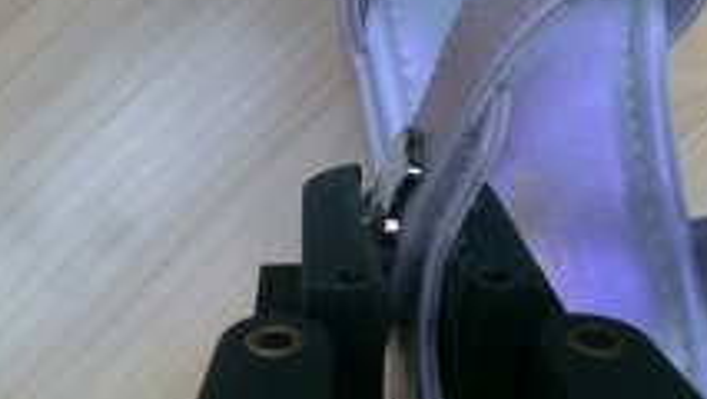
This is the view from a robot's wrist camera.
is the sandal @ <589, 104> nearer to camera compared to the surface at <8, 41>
Yes
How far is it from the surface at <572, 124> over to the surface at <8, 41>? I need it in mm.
My estimate is 147 millimeters.
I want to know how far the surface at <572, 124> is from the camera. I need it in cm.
It's about 12.6 centimeters away.
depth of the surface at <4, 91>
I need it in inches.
Its depth is about 7.4 inches.
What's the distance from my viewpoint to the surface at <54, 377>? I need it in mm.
Close to 186 millimeters.
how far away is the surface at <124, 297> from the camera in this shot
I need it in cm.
Close to 18.8 centimeters.
